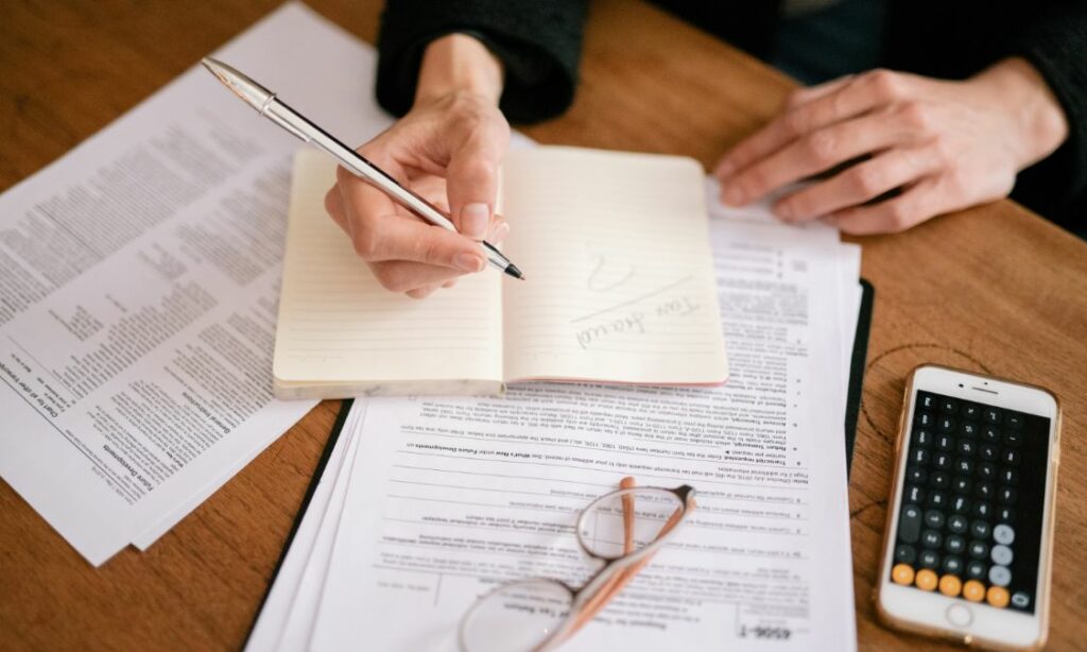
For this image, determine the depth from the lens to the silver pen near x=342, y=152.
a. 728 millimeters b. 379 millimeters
b

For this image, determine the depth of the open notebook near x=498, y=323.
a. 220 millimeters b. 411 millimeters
b

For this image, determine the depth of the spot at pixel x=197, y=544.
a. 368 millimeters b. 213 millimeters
a

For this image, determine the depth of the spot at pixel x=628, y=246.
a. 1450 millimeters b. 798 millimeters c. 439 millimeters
c

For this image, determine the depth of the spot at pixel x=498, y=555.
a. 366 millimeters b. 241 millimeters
a

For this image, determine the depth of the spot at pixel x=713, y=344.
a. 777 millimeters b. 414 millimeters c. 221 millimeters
b

